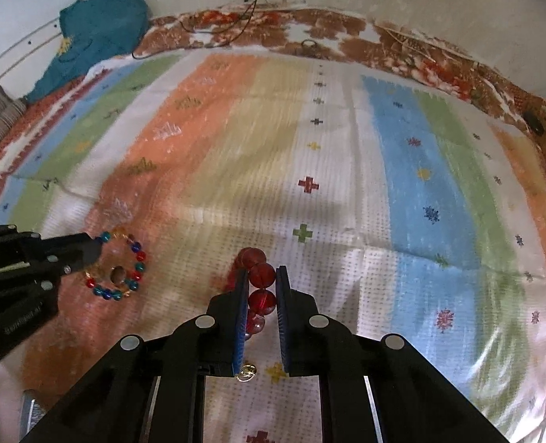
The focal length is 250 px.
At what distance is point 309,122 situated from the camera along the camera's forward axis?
296 millimetres

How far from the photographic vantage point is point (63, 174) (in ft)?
0.791

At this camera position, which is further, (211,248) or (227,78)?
(227,78)

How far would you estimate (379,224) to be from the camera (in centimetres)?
21.3

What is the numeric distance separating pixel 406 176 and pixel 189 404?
288mm

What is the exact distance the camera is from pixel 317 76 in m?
0.381

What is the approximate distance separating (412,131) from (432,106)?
5.89 inches

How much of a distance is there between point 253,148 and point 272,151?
21 mm

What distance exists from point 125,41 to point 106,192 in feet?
2.044

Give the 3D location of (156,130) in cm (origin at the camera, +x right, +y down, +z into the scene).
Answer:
(-15.6, -12.3, 28.7)

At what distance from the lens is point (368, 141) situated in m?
0.280

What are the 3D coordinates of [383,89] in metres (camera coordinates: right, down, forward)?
(0.211, -0.248, 0.378)

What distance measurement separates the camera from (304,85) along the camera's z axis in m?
0.355

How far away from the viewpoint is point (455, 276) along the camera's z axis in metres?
0.185

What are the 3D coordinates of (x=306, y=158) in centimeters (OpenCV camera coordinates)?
(3.6, -6.7, 25.6)

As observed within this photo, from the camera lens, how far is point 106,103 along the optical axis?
0.340 m

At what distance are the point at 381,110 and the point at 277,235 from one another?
0.277m

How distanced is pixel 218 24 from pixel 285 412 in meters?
0.837

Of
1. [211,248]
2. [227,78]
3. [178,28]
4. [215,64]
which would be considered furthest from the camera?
[178,28]

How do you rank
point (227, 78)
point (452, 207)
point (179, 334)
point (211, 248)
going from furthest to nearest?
point (227, 78) → point (452, 207) → point (211, 248) → point (179, 334)

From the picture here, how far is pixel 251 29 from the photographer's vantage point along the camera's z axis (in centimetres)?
51.1

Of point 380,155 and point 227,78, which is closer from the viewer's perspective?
point 380,155
